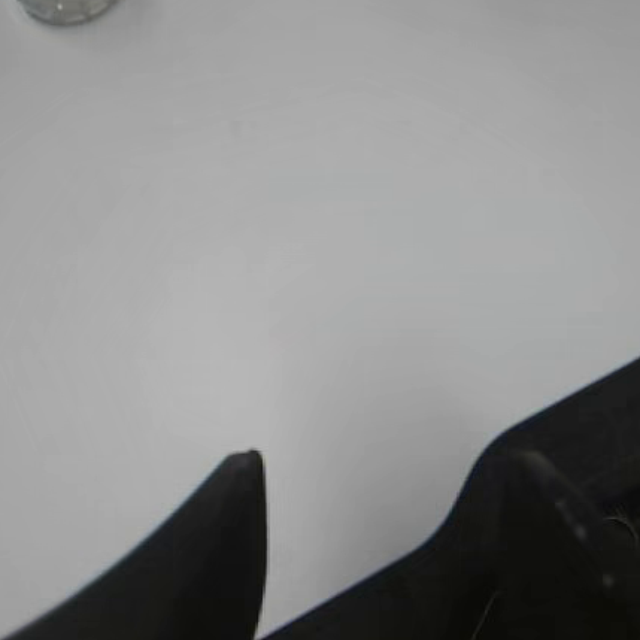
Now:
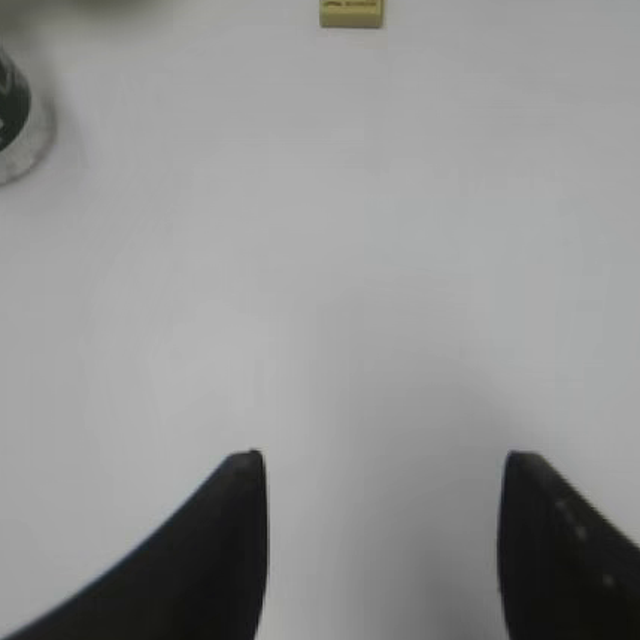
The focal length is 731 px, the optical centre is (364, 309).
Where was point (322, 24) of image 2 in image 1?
out of view
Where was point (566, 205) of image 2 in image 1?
[589, 54]
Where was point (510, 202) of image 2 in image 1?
[539, 50]
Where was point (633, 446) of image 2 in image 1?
out of view
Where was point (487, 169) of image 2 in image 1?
[518, 23]
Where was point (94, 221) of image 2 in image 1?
[161, 56]
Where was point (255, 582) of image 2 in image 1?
on the gripper
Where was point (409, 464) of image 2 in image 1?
[442, 263]
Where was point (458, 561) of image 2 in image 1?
[485, 342]
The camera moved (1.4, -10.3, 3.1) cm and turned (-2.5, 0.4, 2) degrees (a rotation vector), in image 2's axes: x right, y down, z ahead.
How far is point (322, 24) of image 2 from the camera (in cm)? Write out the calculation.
Same point in image 1: out of view, so can't triangulate
Estimated depth ~ 38.1 cm
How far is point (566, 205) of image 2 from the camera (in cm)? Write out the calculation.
Same point in image 1: (589, 54)
Lens distortion: small
With the camera's turn undone = (589, 54) rotated by (2.5, -0.4, -2) degrees = (577, 10)
Disparity in y = 10 - 205 = -195 px
Pixels from centre = 10 - 309 = -299 px
Depth = (focal length * move down - pixels from centre * move ahead) / disparity = (731 * (-10.3) - (-299) * 3.1) / (-195) = (-7529.3 - (-926.9)) / (-195) = -6602.4 / (-195) = 33.9 cm
